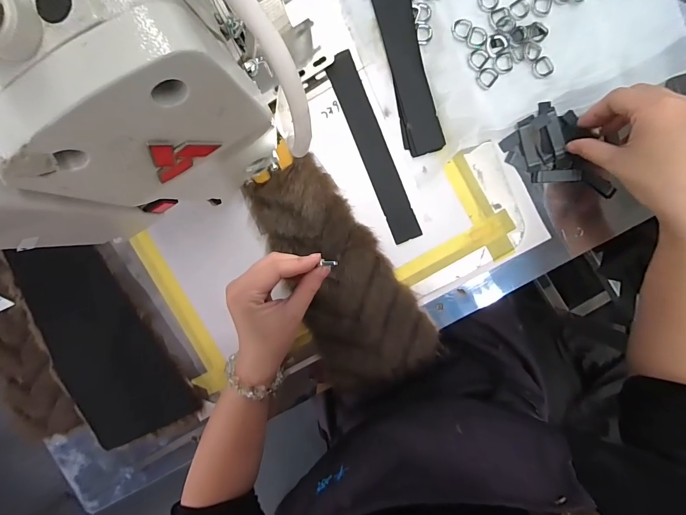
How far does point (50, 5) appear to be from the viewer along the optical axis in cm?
11.5

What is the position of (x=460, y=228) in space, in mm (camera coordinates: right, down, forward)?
(123, -30, 363)

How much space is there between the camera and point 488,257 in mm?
363

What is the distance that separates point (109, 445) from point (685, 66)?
27.62 inches

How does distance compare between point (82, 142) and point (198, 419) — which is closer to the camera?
point (82, 142)

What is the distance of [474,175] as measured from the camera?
356mm

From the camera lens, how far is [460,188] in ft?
1.18

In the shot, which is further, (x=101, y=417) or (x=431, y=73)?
(x=101, y=417)

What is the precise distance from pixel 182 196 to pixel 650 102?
426 mm

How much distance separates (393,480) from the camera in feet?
0.95

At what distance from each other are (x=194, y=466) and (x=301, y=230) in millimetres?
263

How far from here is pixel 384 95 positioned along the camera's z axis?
357mm

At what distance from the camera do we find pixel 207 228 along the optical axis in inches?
15.06

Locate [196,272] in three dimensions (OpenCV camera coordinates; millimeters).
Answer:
(-165, 16, 387)

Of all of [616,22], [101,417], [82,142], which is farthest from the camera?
[101,417]

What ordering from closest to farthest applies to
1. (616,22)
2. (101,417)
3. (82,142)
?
1. (82,142)
2. (616,22)
3. (101,417)

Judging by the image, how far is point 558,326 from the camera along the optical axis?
3.307ft

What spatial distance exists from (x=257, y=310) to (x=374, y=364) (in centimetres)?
14.7

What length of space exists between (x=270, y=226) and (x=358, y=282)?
110mm

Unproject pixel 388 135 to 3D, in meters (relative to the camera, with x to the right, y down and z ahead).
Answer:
(0.048, -0.128, 0.361)

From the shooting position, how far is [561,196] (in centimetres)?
40.8

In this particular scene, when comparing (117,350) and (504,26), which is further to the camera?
(117,350)

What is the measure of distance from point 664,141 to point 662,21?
0.16 meters
